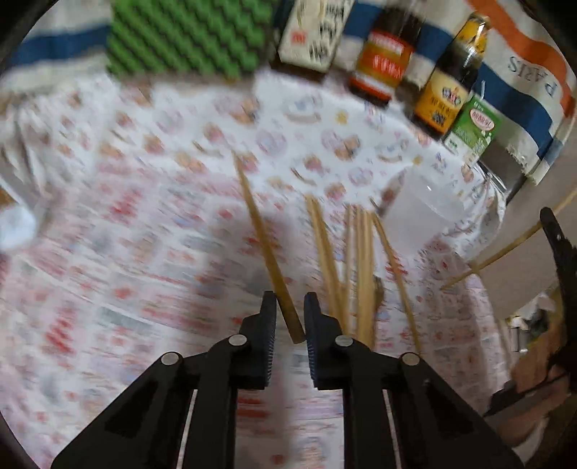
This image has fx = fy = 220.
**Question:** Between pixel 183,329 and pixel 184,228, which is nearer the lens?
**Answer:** pixel 183,329

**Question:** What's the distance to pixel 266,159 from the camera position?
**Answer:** 11.0 inches

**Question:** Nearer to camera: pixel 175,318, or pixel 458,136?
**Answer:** pixel 175,318

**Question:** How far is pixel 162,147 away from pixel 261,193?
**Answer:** 6.2 inches

